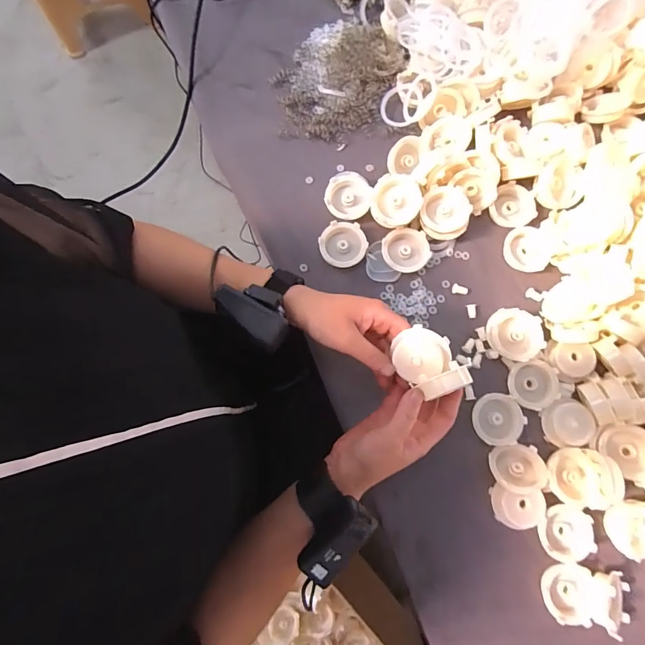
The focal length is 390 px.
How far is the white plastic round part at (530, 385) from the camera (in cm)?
42.5
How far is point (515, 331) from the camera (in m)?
0.416
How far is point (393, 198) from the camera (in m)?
0.423
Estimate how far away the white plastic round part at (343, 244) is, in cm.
45.6
